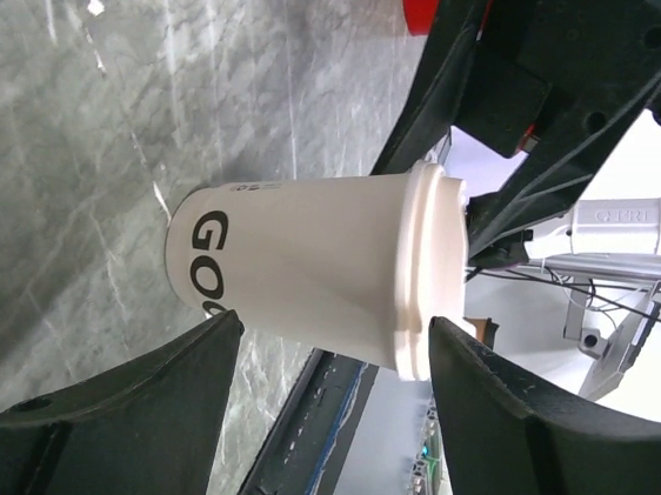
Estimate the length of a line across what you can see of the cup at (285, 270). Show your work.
Real size ≈ 13.0 cm
Opposite edges: (167, 270), (463, 270)
Size in the image = 463 - 167 = 296 px
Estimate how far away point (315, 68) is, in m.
0.32
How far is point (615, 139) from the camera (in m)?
0.20
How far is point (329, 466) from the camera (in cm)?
41.5
